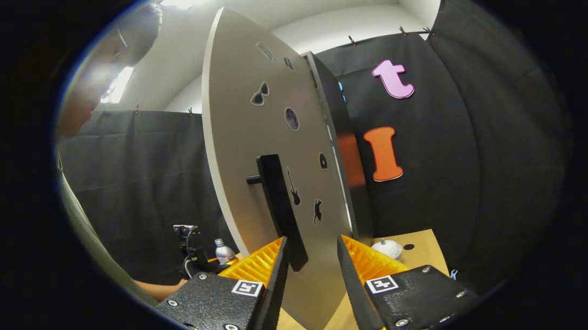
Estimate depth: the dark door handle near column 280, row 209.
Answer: About 148 millimeters.
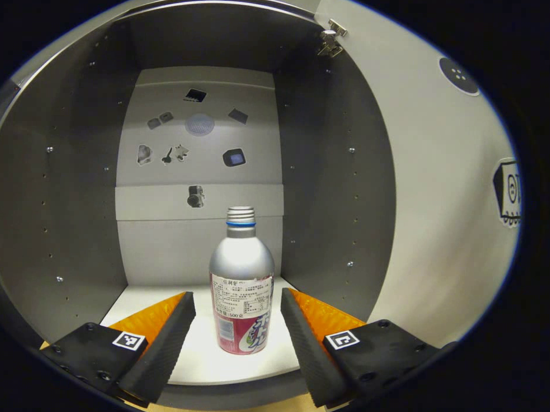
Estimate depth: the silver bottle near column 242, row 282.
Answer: About 152 millimeters.
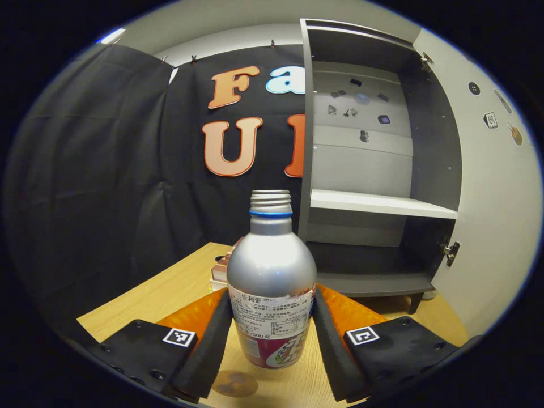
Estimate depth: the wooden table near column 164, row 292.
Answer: About 423 millimeters.
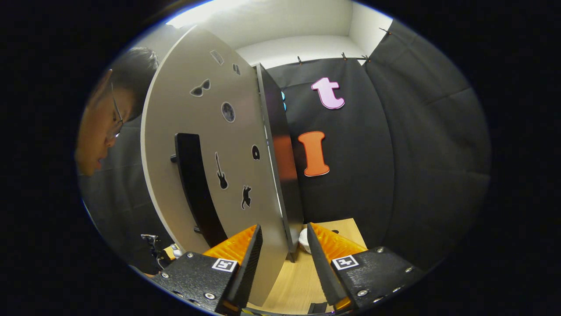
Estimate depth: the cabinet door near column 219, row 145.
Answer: About 175 millimeters.
